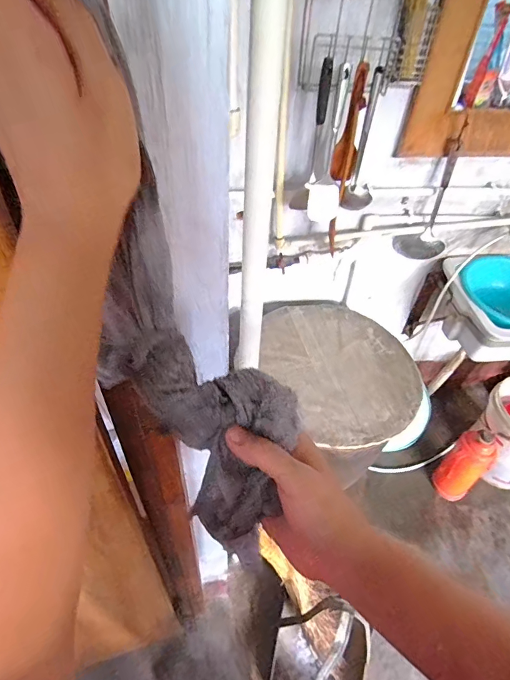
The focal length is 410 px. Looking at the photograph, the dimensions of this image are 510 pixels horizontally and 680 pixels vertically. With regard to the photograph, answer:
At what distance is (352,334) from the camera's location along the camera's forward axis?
1276 mm

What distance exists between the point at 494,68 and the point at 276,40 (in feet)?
3.089

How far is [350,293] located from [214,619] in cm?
109.8

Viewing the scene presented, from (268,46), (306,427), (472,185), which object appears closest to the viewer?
(268,46)

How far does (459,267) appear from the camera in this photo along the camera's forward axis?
4.300 ft

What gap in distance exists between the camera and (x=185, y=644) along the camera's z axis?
1.179 metres

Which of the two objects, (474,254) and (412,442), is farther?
(412,442)

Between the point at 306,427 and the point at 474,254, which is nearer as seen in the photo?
the point at 306,427

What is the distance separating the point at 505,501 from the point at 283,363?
1057 millimetres

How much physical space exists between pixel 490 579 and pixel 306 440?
1.468m

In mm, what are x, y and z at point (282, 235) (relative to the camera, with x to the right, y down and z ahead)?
(79, -304, 1203)

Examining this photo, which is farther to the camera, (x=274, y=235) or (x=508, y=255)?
(x=508, y=255)

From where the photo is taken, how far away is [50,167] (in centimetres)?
19.2

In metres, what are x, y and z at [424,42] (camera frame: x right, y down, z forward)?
(0.371, -0.653, 0.904)

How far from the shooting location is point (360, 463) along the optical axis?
153.2 centimetres

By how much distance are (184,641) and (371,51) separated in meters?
1.574

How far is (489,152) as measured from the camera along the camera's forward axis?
1.107 metres

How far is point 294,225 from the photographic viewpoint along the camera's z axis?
1.198 meters

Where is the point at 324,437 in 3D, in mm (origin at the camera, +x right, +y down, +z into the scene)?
(171, 243, 1023)

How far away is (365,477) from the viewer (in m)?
1.515

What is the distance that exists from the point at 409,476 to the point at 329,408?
0.688 meters

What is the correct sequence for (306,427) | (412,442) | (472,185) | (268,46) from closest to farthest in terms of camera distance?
(268,46) → (306,427) → (472,185) → (412,442)

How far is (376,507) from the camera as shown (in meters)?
1.470
